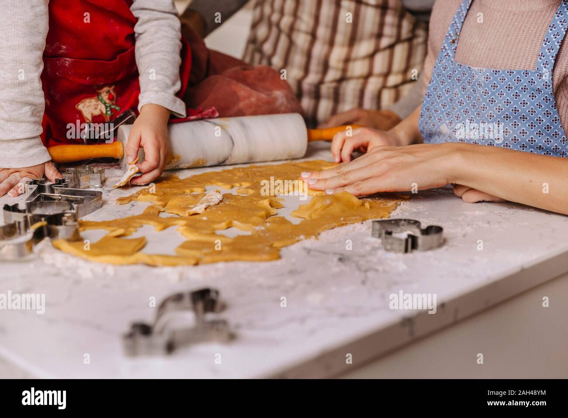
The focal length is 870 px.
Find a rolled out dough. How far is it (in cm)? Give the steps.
Location: (226, 214)
Endpoints: (53, 243), (405, 197)
Size in the image = sqrt((405 - 53)^2 + (243 - 197)^2) = 355 px
Physical size: about 40.4 cm
Depth = focal length * physical size / size in the image = 870 * 40.4 / 355 = 99.0 cm
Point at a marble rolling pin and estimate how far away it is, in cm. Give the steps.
Location: (216, 143)
Endpoints: (50, 151), (357, 127)
Size in the image = sqrt((357 - 50)^2 + (151 - 127)^2) = 308 px
Physical size: about 45.5 cm
Depth = focal length * physical size / size in the image = 870 * 45.5 / 308 = 128.5 cm
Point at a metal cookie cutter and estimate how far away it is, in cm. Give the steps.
Location: (178, 336)
Endpoints: (124, 345), (223, 308)
Size in the image = sqrt((223 - 124)^2 + (345 - 308)^2) = 106 px
Physical size: about 9.0 cm
Depth = focal length * physical size / size in the image = 870 * 9.0 / 106 = 73.9 cm
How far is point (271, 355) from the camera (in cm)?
73.0
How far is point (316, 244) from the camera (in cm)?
92.1
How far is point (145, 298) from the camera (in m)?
0.80
